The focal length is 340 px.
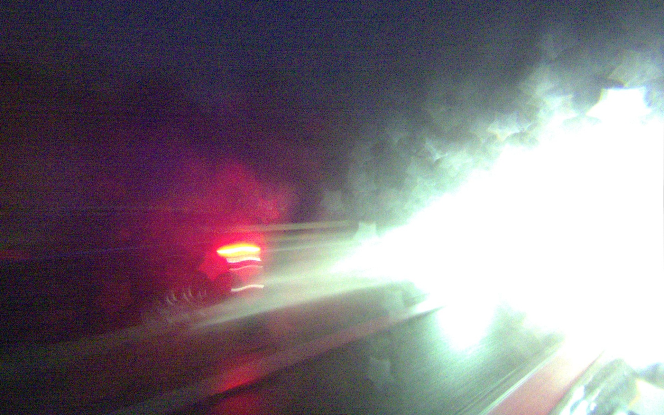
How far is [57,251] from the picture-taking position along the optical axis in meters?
3.23

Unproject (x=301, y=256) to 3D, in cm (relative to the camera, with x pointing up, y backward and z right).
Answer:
(-149, -1010, -77)

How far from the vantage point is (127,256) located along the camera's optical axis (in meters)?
3.59

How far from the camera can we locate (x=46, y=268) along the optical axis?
3.13m

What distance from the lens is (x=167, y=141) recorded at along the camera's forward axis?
751 inches

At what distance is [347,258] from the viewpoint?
378 inches

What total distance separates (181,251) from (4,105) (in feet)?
48.5

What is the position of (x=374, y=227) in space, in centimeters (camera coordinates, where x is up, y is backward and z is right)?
(-153, -2316, 318)

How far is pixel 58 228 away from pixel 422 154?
138ft

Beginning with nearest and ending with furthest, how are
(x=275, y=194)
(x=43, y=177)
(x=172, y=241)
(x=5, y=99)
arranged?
(x=172, y=241) < (x=5, y=99) < (x=43, y=177) < (x=275, y=194)

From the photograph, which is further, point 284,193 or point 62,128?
point 284,193

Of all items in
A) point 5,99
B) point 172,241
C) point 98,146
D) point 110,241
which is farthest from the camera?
point 98,146

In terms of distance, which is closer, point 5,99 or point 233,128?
point 5,99

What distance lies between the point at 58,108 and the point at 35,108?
78.1 inches

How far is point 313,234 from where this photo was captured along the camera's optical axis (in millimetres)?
17887

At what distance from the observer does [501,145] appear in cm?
5657

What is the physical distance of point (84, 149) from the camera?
1713 cm

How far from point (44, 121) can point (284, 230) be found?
12188mm

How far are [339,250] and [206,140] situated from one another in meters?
15.0

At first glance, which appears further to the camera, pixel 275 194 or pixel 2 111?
pixel 275 194

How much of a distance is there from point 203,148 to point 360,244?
11.0 metres

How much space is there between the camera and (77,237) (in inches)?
136

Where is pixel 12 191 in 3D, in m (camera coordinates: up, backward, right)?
(0.48, -14.11, -12.96)
